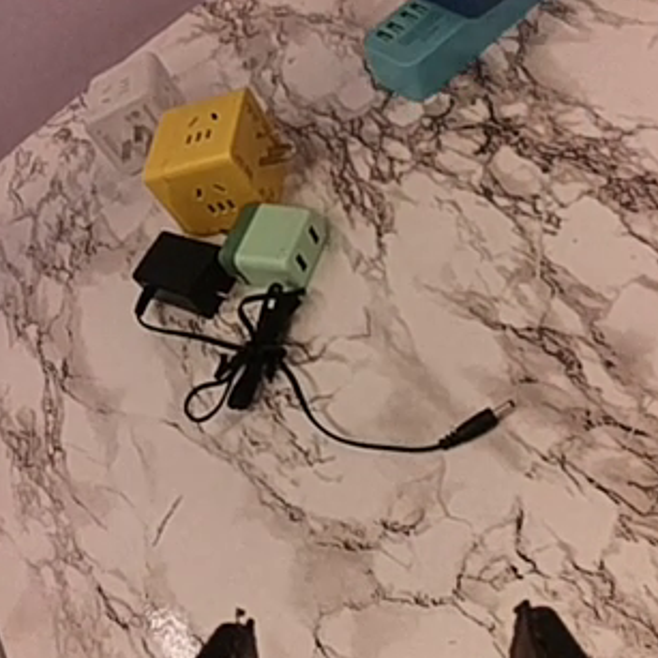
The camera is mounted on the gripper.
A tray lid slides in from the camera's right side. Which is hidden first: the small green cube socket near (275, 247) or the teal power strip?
the teal power strip
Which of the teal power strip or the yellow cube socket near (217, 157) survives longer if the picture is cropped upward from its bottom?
the teal power strip
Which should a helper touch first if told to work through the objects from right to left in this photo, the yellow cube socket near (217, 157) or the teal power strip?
the teal power strip
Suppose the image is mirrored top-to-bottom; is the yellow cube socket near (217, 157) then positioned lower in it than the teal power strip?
no
